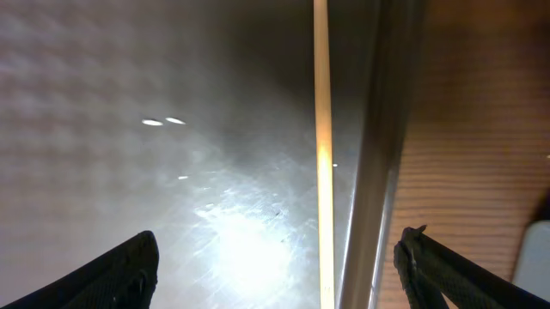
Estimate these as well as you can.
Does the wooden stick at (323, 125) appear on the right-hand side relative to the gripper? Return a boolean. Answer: True
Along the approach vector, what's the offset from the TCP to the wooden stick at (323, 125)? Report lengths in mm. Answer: Approximately 56 mm
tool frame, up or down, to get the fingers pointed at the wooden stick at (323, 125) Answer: Up
